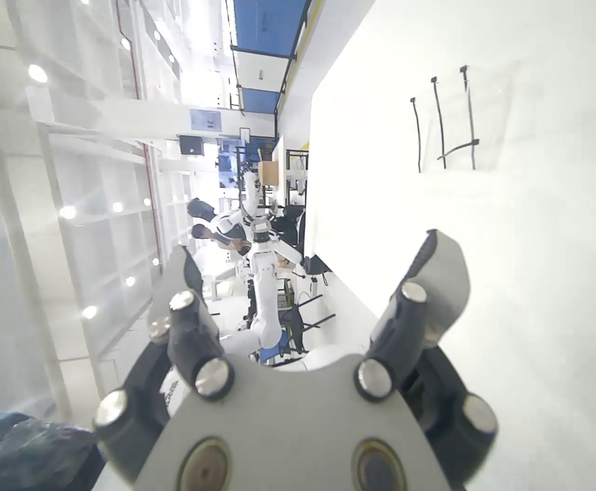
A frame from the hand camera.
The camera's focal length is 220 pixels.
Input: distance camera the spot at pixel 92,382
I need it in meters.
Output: Roughly 3.458 m.
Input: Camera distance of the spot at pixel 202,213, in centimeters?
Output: Roughly 197.4 cm.
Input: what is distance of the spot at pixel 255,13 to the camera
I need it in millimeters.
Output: Roughly 2712 mm.
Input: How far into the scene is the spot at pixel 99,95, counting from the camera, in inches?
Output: Roughly 159.5 in.
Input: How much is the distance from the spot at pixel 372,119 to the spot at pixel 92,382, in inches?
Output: Roughly 216.9 in.
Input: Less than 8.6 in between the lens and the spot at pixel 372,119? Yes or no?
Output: No.
